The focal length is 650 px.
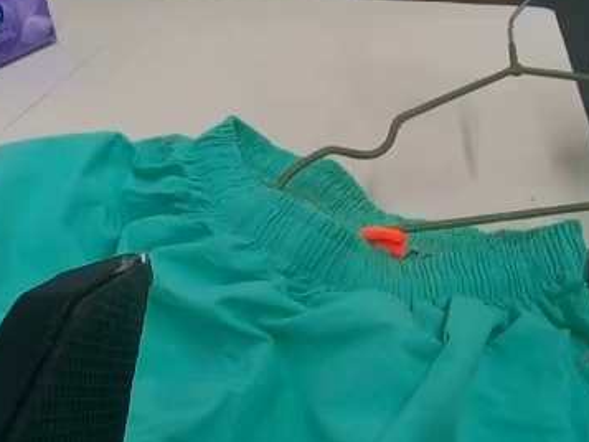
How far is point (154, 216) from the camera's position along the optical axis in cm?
31.7

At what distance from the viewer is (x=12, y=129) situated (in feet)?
1.45

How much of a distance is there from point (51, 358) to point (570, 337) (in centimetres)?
22.1

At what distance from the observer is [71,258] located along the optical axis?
297 mm

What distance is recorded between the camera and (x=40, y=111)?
462 mm

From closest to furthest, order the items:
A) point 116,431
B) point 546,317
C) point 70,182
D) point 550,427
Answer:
point 116,431, point 550,427, point 546,317, point 70,182

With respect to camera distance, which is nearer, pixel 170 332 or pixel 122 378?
pixel 122 378

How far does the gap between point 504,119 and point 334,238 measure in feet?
0.62

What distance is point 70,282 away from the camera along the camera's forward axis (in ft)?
0.28

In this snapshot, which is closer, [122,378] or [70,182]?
[122,378]

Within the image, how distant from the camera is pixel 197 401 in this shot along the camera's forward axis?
22.1 centimetres

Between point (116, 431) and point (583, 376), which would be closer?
point (116, 431)

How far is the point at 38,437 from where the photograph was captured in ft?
0.22

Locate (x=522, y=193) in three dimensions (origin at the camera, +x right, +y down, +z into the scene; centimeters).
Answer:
(12.3, -1.5, 34.6)

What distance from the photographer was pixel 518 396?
221mm

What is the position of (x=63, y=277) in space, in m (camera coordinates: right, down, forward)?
(-0.031, 0.008, 0.087)

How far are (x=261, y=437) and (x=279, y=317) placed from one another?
0.05 metres

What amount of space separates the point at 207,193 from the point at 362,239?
0.277ft

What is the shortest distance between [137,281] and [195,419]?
0.418ft

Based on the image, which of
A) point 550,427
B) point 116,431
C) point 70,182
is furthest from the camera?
point 70,182

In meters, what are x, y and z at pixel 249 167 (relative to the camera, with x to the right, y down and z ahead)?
(-0.024, -0.029, 0.353)

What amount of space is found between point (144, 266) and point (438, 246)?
213mm

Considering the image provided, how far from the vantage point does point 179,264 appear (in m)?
0.28
